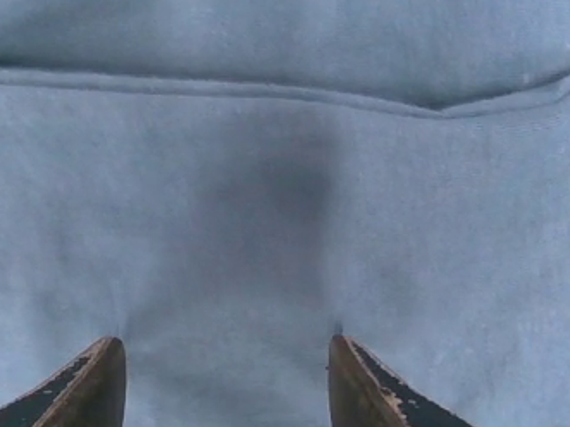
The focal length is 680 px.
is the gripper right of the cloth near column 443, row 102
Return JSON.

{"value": false}

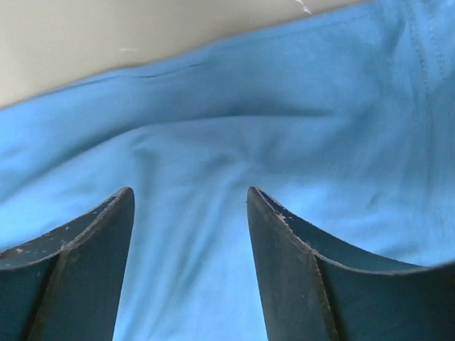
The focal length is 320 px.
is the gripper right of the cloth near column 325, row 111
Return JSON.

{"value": false}

